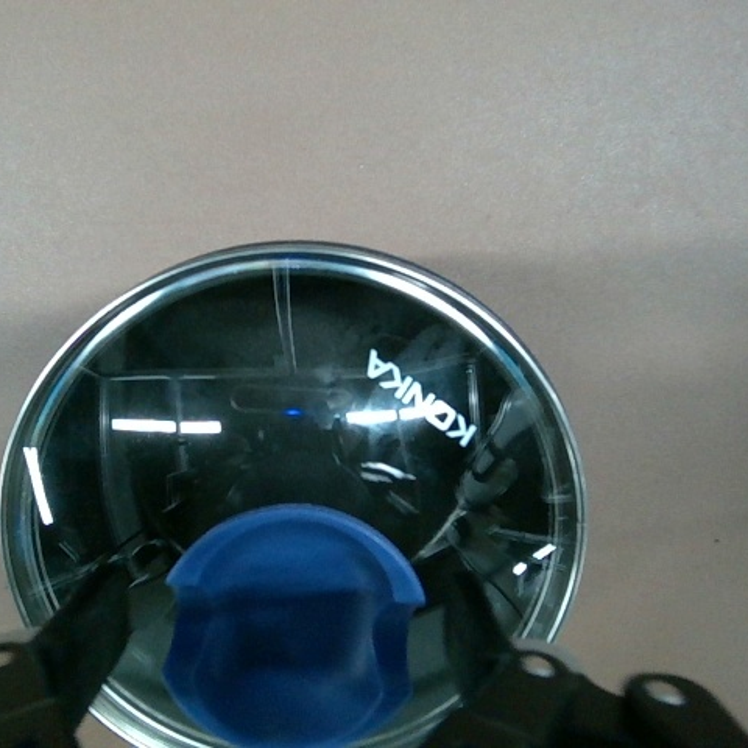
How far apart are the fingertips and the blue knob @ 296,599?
approx. 32 mm
